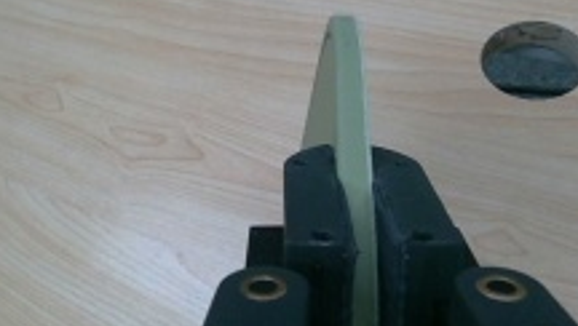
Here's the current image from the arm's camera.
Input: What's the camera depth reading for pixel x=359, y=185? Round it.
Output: 9cm.
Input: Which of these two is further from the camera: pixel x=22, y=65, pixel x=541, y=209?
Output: Pixel x=22, y=65.
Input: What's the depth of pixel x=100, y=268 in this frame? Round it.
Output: 27cm.
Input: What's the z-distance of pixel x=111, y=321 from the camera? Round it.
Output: 26cm.
